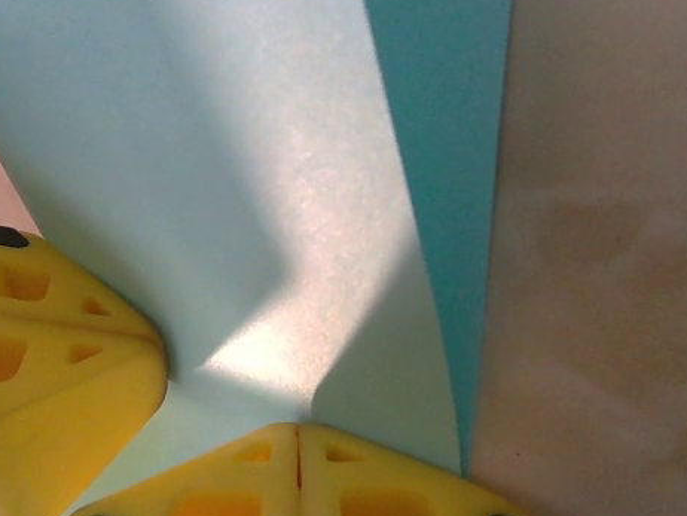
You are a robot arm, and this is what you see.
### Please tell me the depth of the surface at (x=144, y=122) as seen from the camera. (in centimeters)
It's 8.0 cm away.

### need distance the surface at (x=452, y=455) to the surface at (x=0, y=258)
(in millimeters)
About 89 mm, straight-line.

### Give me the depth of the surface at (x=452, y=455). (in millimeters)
76 mm or so.

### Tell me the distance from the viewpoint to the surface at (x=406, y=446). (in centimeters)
It's roughly 8.0 cm from the lens.

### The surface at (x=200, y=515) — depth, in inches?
Approximately 2.8 in.

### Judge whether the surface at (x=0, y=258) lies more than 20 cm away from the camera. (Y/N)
N.

